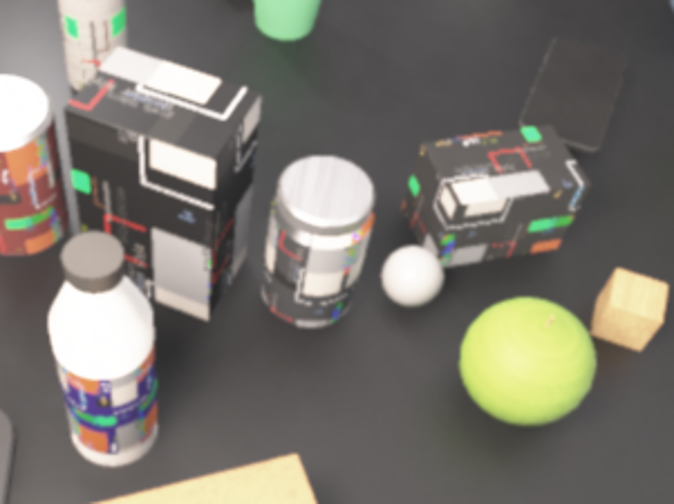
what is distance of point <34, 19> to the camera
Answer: I'd say 80.3cm.
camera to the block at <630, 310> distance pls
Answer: 61.6cm.
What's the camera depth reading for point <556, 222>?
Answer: Looks like 66.9cm.
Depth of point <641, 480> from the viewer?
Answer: Point <641, 480> sits about 56.8cm away.
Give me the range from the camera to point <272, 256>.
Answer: It's about 57.4cm away.
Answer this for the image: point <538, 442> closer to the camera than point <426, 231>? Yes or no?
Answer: yes
